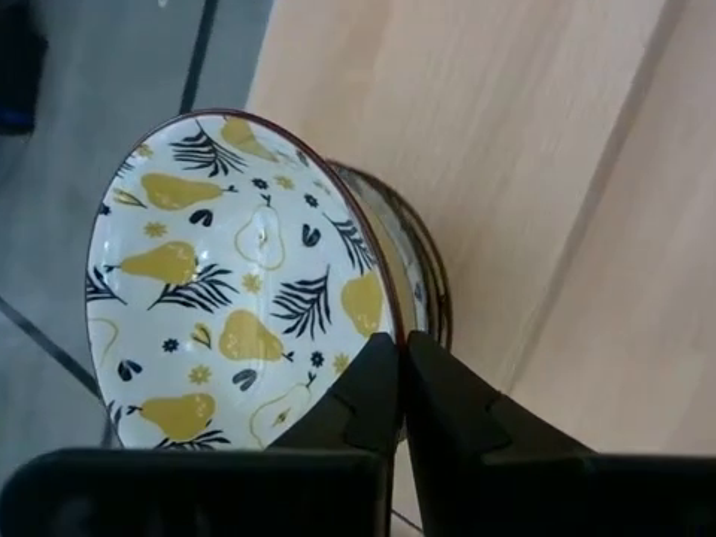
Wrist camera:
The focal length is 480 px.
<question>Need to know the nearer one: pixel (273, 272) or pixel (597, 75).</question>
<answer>Pixel (273, 272).</answer>
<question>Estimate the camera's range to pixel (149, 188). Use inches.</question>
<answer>6.3 inches.</answer>
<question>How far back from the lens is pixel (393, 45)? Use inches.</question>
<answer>9.6 inches.</answer>
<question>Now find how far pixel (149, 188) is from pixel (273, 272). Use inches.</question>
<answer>2.0 inches.</answer>
